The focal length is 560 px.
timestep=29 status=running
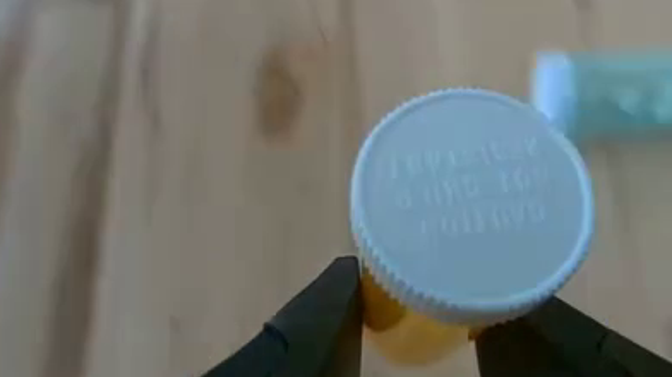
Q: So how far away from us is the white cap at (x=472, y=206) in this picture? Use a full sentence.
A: The picture puts the white cap at (x=472, y=206) at a depth of 6 centimeters.
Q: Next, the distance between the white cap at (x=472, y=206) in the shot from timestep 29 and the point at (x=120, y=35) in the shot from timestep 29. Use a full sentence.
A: Going straight from the white cap at (x=472, y=206) in the shot from timestep 29 to the point at (x=120, y=35) in the shot from timestep 29 covers 21 centimeters.
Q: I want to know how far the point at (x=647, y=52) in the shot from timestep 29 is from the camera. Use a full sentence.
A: Seen from the camera, the point at (x=647, y=52) in the shot from timestep 29 lies at a depth of 18 centimeters.
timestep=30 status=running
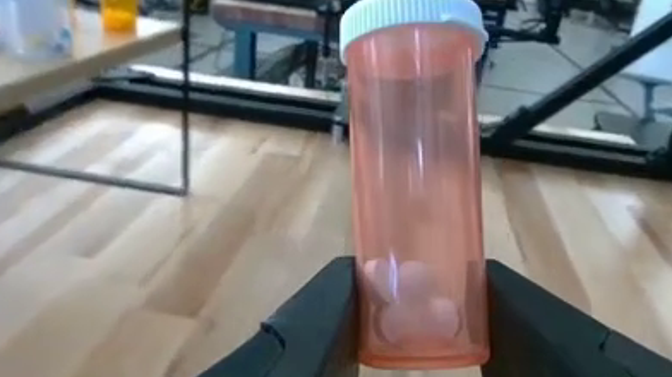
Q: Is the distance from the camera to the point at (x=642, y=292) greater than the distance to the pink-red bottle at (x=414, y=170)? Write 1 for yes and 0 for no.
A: 1
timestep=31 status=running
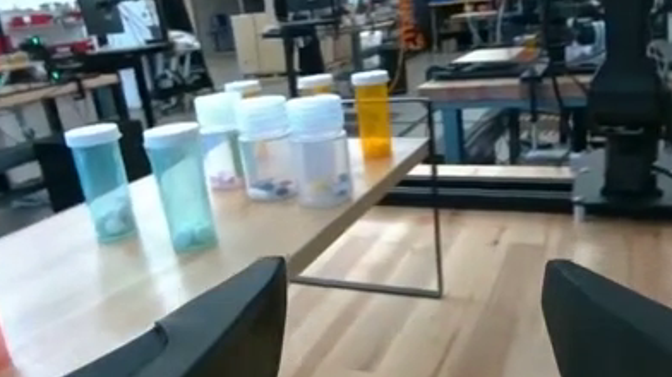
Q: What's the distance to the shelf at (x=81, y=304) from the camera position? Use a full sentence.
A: The camera is separated from the shelf at (x=81, y=304) by 25 centimeters.
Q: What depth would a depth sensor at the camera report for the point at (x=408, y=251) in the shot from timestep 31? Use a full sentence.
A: The point at (x=408, y=251) in the shot from timestep 31 appears at a camera distance of 60 centimeters.
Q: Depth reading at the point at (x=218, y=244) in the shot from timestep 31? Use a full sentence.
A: Measured from the camera, the point at (x=218, y=244) in the shot from timestep 31 is 29 centimeters away.
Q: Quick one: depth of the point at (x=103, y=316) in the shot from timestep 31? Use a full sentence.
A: The point at (x=103, y=316) in the shot from timestep 31 sits 24 centimeters from the camera.
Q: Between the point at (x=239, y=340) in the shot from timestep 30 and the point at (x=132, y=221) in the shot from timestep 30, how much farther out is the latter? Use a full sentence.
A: Measured from the camera, the point at (x=132, y=221) in the shot from timestep 30 sits behind the point at (x=239, y=340) in the shot from timestep 30 by 11 centimeters.
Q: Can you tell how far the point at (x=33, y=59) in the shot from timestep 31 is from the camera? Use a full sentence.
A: From the lens, the point at (x=33, y=59) in the shot from timestep 31 is about 374 centimeters away.
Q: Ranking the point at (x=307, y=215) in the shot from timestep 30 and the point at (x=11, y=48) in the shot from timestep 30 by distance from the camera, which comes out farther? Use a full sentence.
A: Of the two, the point at (x=307, y=215) in the shot from timestep 30 and the point at (x=11, y=48) in the shot from timestep 30, the farther is the point at (x=307, y=215) in the shot from timestep 30.
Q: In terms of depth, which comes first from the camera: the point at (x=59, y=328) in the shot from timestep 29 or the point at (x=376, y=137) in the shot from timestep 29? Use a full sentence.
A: Of the point at (x=59, y=328) in the shot from timestep 29 and the point at (x=376, y=137) in the shot from timestep 29, the one in front from the camera's view is the point at (x=376, y=137) in the shot from timestep 29.
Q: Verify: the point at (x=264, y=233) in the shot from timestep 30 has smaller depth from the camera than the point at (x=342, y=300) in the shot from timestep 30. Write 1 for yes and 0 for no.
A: 0
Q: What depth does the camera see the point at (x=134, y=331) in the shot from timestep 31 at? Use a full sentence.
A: The camera is separated from the point at (x=134, y=331) in the shot from timestep 31 by 22 centimeters.
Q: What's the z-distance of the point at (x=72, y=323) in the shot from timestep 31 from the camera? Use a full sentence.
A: Relative to the camera, the point at (x=72, y=323) in the shot from timestep 31 sits at a depth of 23 centimeters.
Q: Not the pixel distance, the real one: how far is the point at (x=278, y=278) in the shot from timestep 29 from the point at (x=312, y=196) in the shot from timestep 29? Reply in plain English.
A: Straight-line distance, the point at (x=278, y=278) in the shot from timestep 29 to the point at (x=312, y=196) in the shot from timestep 29: 3 centimeters.
